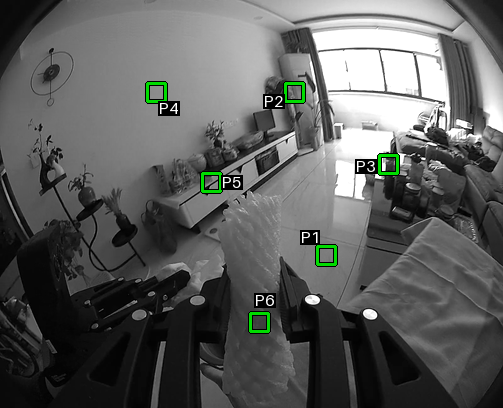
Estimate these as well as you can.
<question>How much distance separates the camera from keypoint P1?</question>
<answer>1.19 m.</answer>
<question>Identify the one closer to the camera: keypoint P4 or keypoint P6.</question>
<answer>Keypoint P6.</answer>
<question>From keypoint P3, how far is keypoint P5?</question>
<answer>1.41 m.</answer>
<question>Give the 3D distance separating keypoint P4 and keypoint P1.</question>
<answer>1.95 m.</answer>
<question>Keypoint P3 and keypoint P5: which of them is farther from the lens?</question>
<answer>Keypoint P5.</answer>
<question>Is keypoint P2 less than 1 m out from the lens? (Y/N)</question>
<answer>N.</answer>
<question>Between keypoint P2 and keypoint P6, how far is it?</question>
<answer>3.39 m.</answer>
